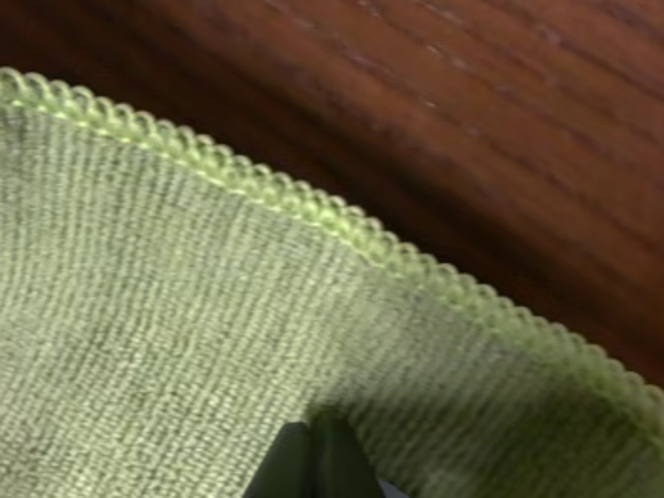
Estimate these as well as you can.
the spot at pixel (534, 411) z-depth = 9.2 cm.
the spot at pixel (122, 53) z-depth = 11.0 cm.
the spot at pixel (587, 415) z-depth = 8.9 cm.
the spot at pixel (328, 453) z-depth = 8.1 cm.
